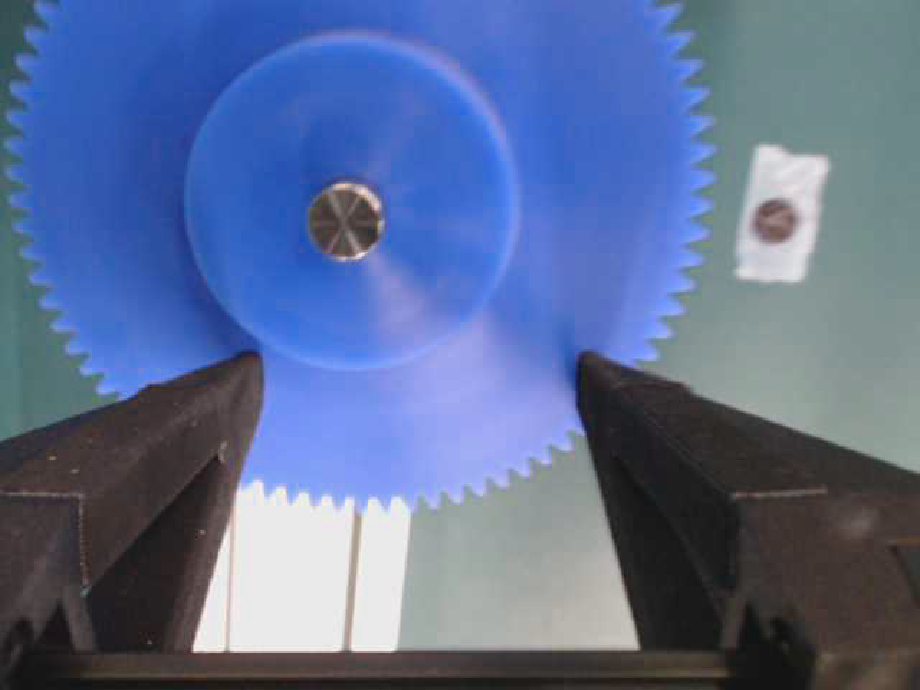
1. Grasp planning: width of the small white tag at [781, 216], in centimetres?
It's about 2.0 cm across.
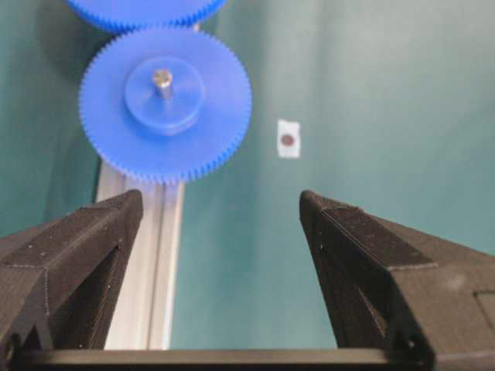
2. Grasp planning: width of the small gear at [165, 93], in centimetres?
It's about 12.8 cm across.
